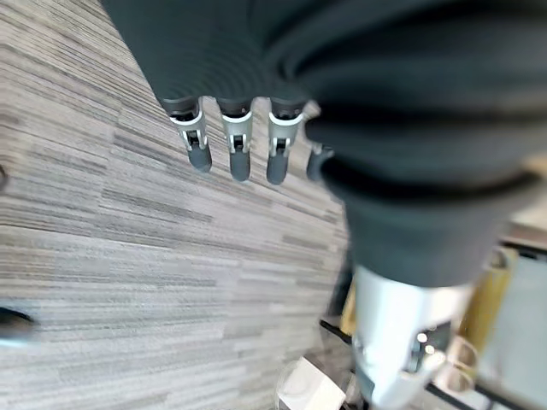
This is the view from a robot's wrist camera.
The camera depth at point (469, 332) is 1033 millimetres.
The camera depth at point (214, 59) is 68 millimetres.
The camera depth at point (305, 263) is 1097 millimetres.
